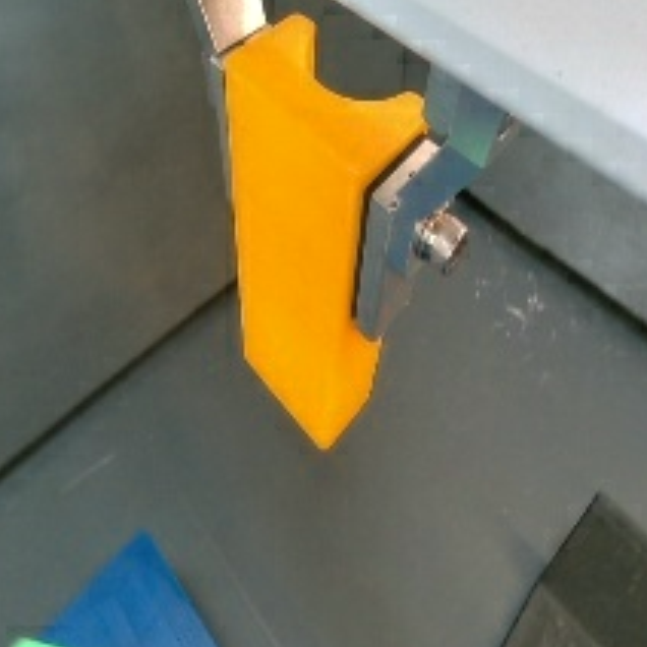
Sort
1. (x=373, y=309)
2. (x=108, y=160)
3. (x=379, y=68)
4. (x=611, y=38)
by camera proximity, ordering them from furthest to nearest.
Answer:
(x=379, y=68)
(x=108, y=160)
(x=373, y=309)
(x=611, y=38)

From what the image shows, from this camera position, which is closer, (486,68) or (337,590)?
(486,68)

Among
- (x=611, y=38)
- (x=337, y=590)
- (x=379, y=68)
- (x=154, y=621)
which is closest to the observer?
(x=611, y=38)

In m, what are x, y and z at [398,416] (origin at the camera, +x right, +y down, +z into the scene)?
(0.041, 0.039, 0.269)

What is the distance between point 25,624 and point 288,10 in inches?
11.97

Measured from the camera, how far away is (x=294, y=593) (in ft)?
0.720

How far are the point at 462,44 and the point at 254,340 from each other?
4.57 inches

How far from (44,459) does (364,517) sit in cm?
17.1

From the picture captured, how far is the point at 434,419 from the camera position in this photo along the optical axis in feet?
0.882

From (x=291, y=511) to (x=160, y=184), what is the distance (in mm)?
158

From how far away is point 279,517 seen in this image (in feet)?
0.776

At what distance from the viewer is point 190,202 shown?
0.283 meters

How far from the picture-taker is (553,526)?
0.243m

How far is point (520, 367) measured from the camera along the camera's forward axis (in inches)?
11.38

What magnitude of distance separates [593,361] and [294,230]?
23.8 centimetres

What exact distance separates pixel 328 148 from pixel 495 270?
24.5 centimetres

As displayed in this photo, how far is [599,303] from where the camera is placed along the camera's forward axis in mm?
317

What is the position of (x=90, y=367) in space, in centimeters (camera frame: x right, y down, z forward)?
(-12.9, 1.8, 25.3)

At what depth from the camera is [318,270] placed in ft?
0.427

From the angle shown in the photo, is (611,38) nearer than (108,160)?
Yes

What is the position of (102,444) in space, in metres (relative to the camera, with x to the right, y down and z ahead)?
(-0.120, 0.049, 0.249)

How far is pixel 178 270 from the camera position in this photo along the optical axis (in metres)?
0.280
